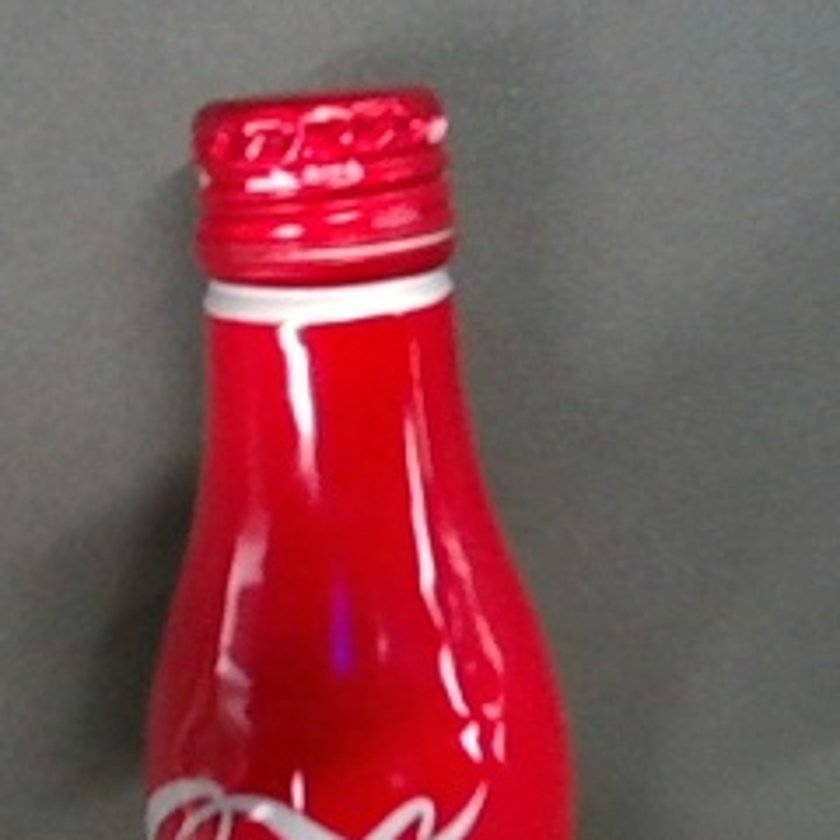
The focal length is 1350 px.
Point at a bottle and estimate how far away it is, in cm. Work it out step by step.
Position in the image: (358, 796)
Edge pixels: (151, 716), (557, 713)
Size in pixels = √((557 − 151)² + (716 − 713)²) = 406 px
Real size ≈ 4.5 cm
Distance = focal length × real size / size in pixels = 1350 × 4.5 / 406 = 15.0 cm
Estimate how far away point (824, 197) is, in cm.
17.1
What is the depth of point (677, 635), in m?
0.188
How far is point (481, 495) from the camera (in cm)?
14.6
